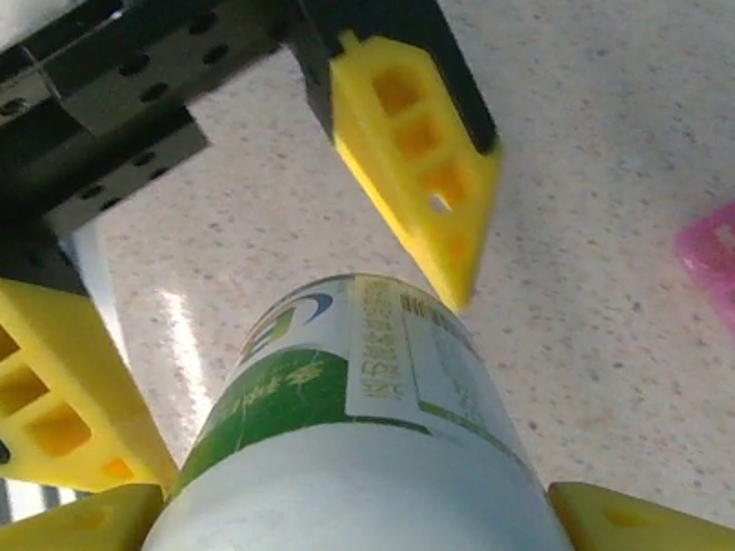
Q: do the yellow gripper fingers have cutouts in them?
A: Yes, the yellow fingers have cutouts in them.
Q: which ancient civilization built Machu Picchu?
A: The Inca built Machu Picchu.
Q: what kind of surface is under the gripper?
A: It's a light, speckled surface.
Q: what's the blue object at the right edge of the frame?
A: It's pink, not blue.
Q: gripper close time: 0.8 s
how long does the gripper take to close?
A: The gripper takes 0.8 s to close.
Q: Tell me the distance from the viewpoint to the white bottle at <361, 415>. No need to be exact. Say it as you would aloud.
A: Seven centimetres
